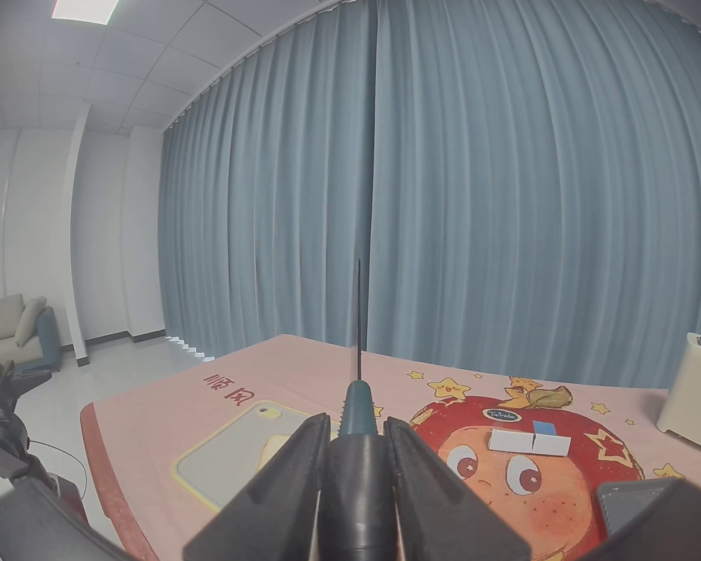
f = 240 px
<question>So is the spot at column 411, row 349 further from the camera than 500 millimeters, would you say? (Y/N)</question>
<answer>Y</answer>
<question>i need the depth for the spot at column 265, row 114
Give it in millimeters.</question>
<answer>~1410 millimeters</answer>
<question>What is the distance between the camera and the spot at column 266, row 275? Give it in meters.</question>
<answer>~1.511 meters</answer>
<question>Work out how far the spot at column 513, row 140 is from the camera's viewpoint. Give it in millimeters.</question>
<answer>~736 millimeters</answer>
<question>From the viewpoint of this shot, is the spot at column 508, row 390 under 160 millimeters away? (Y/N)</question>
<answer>N</answer>
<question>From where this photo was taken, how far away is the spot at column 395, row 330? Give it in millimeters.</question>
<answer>~1076 millimeters</answer>
